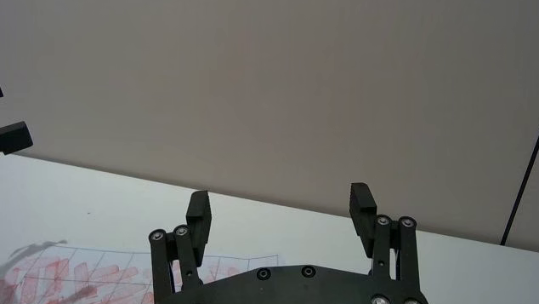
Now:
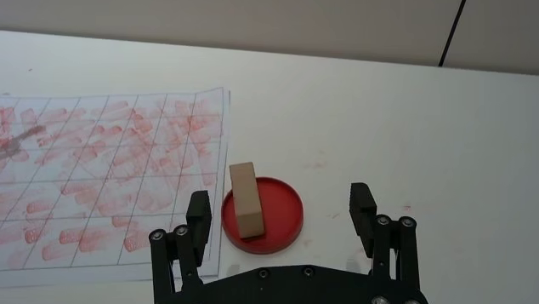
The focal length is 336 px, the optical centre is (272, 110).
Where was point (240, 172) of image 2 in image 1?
out of view
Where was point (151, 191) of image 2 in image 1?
out of view
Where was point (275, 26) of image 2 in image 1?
[328, 189]
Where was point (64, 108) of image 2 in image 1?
[116, 265]
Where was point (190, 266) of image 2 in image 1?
on the gripper
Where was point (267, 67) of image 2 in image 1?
[320, 233]
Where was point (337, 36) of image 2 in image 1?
[392, 204]
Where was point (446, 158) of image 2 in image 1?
out of view
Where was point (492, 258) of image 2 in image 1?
out of view
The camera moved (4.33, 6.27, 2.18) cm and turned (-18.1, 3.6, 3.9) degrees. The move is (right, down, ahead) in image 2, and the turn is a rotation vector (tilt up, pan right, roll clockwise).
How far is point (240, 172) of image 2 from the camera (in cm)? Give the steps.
In image 1: out of view, so can't triangulate
Depth by eye ≈ 25.1 cm
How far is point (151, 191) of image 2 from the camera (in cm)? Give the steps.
In image 1: out of view, so can't triangulate
Depth by eye ≈ 29.2 cm
